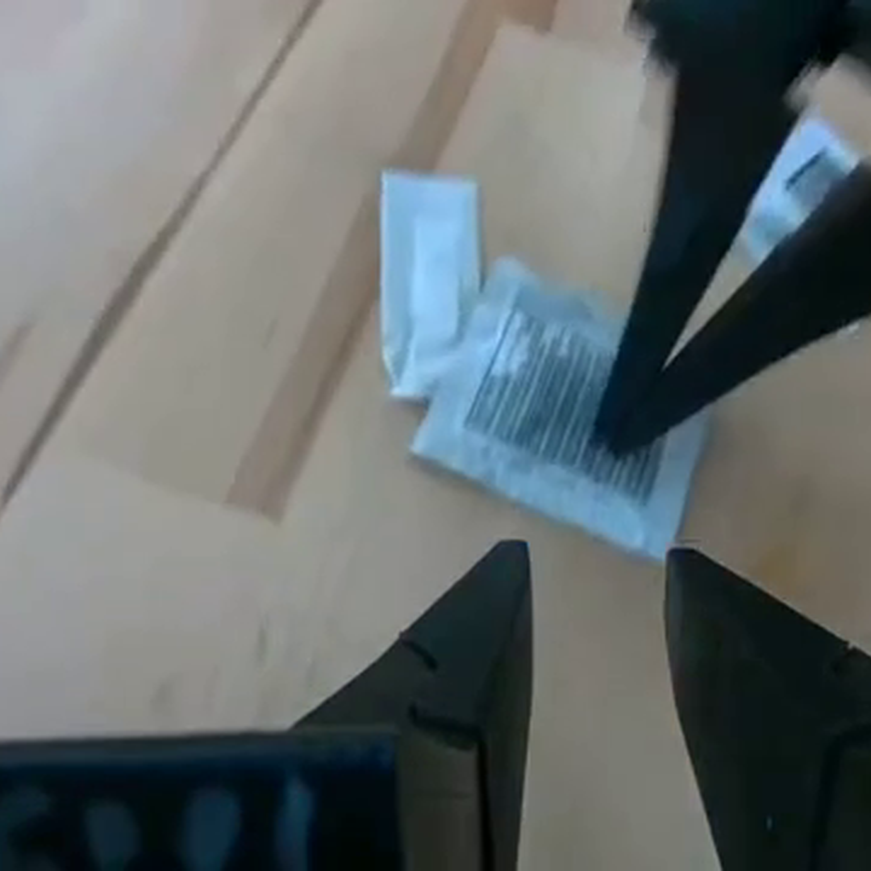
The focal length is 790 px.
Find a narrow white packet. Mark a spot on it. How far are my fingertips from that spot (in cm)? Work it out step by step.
Where the fingertips would meet: at (609, 579), depth ~ 11.0 cm
Narrow white packet: at (429, 233), depth ~ 17.8 cm
Ahead = object depth - fingertip depth = 17.8 - 11.0 = 6.8 cm
Right of the fingertips ~ -3.4 cm
Down from the fingertips ~ -6.6 cm
Total distance = sqrt(ahead**2 + right**2 + down**2) = sqrt(6.8**2 + (-3.4)**2 + (-6.6)**2) = 10.1 cm
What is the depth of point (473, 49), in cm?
20.6
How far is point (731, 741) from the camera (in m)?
0.080
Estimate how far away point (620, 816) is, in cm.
13.6
